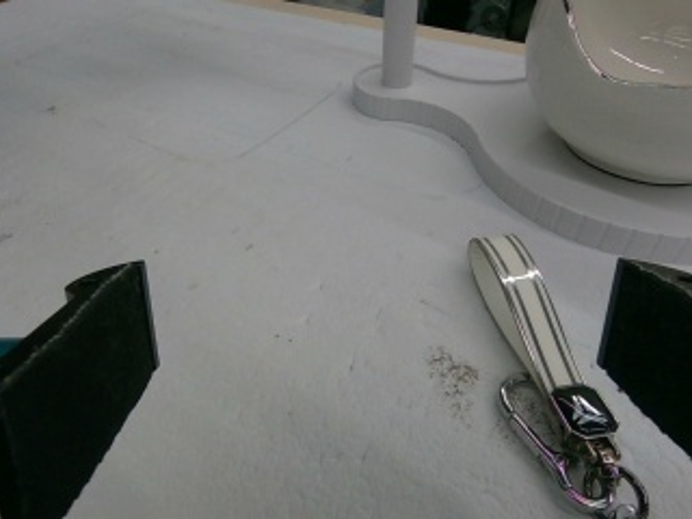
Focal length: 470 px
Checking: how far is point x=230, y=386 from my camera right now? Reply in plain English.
Looks like 166 mm.
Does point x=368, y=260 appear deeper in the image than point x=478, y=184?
No
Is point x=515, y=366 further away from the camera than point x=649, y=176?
No
